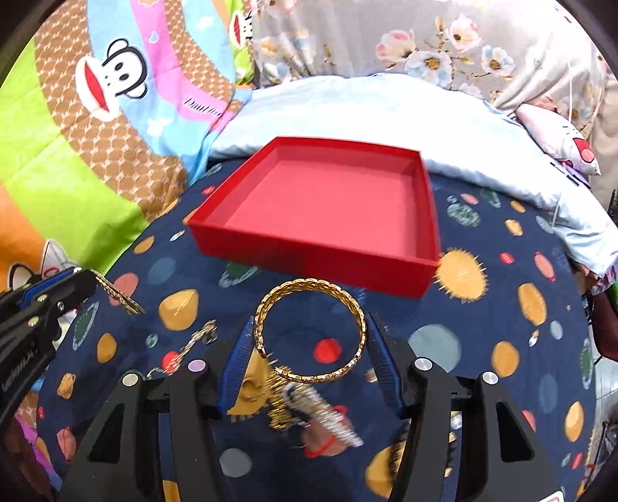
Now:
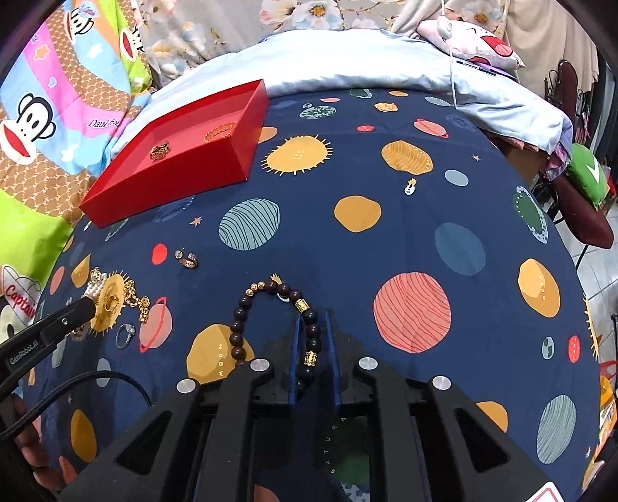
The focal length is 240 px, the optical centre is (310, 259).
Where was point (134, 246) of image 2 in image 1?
[280, 320]
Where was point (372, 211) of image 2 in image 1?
[514, 359]
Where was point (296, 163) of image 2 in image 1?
[462, 287]
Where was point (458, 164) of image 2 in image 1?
[559, 315]
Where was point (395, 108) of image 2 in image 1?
[520, 232]
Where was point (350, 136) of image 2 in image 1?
[498, 266]
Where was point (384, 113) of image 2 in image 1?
[514, 238]
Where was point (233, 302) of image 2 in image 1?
hidden
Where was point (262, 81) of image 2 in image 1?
[419, 155]
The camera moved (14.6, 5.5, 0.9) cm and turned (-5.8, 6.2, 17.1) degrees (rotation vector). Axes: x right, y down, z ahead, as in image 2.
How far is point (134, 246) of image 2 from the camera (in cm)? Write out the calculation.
Same point in image 1: (280, 320)
Lens distortion: too large to triangulate
Depth by eye ≈ 19.6 cm
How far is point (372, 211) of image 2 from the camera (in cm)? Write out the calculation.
Same point in image 1: (514, 359)
Lens distortion: too large to triangulate
Depth by eye ≈ 16.8 cm
